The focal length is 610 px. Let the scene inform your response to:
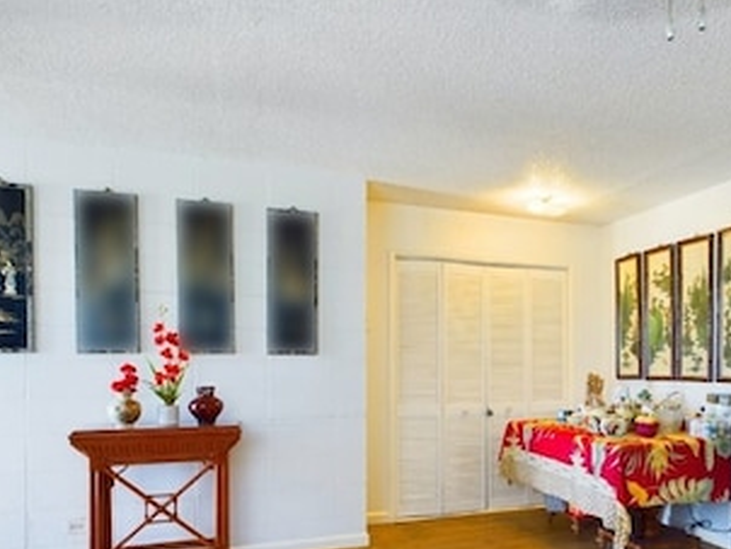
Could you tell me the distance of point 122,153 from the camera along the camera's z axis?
4.46 m

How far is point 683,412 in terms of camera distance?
159 inches

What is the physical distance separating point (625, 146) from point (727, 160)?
74cm

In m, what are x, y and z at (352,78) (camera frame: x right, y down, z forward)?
(-0.01, -0.87, 3.10)

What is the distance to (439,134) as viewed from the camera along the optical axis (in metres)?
3.69

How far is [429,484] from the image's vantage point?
4.97m

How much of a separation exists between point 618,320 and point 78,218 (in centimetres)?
407

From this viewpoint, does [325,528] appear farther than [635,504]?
Yes

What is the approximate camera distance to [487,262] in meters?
5.32

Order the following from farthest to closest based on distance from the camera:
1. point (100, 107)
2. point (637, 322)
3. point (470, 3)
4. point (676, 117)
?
point (637, 322) → point (100, 107) → point (676, 117) → point (470, 3)

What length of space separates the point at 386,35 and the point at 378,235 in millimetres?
2611

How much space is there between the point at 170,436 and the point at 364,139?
6.75 ft

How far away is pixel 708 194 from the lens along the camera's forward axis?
4.27 metres

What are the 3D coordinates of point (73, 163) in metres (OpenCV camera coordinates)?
(-1.66, -0.60, 4.42)

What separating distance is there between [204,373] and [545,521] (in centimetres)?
280

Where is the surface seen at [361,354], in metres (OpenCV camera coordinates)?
(0.01, 0.59, 4.48)

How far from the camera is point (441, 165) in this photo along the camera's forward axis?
4245 mm

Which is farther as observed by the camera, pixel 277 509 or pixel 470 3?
pixel 277 509

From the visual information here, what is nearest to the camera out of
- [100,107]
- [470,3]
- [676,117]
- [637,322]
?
[470,3]

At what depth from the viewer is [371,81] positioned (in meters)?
3.10

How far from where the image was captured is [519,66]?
281 centimetres

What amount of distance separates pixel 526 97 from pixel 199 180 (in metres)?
2.30

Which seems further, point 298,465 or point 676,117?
point 298,465
